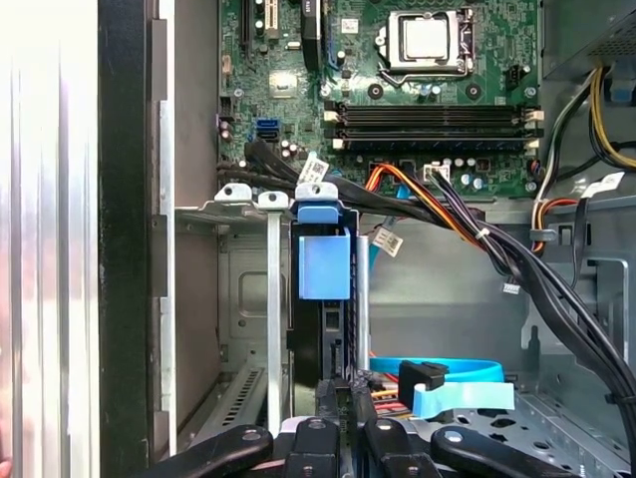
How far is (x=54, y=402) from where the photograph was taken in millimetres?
322

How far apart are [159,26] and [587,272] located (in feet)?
1.096

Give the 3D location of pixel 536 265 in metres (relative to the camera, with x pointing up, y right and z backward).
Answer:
(-0.016, 0.128, -0.228)

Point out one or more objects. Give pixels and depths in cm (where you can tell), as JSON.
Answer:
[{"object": "disk", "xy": [320, 333], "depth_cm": 16.9}, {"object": "blue flat cable", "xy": [448, 382]}, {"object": "metal drive cage", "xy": [239, 299], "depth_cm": 31.7}]

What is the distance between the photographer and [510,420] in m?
0.253

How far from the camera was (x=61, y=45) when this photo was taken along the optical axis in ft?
1.059

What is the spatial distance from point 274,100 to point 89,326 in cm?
23.8

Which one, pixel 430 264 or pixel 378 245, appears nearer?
pixel 378 245

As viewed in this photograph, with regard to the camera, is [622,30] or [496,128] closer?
[622,30]

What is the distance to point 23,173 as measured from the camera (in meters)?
0.323

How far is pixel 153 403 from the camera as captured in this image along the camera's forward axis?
0.151 m

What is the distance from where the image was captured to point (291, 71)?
30.6 centimetres

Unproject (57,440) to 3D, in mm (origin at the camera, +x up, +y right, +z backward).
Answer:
(-167, -216, -321)

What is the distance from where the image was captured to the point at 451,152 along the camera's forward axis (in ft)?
0.975

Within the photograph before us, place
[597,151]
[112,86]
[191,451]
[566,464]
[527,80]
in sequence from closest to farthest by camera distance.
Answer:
[191,451] → [112,86] → [566,464] → [597,151] → [527,80]

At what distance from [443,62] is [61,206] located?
327mm

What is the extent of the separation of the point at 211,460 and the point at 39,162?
329 millimetres

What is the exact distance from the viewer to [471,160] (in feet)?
0.964
